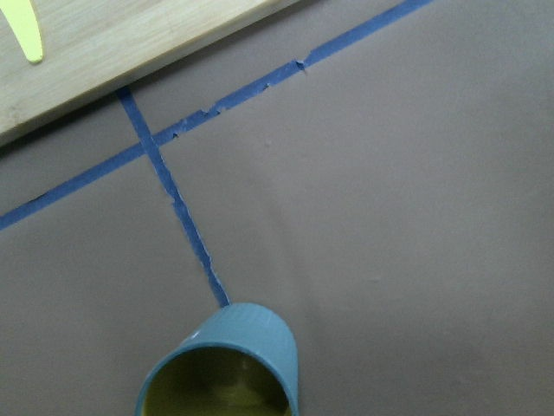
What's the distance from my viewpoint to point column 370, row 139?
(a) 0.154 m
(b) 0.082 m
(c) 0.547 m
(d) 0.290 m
(d) 0.290 m
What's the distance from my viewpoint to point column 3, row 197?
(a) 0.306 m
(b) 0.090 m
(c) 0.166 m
(a) 0.306 m
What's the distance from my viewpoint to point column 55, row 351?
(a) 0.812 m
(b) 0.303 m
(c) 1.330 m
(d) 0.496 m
(b) 0.303 m
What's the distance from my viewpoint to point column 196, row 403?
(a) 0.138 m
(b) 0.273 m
(b) 0.273 m
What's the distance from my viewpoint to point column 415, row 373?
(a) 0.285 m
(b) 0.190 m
(a) 0.285 m
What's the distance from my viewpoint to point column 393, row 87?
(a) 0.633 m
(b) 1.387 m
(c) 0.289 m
(c) 0.289 m
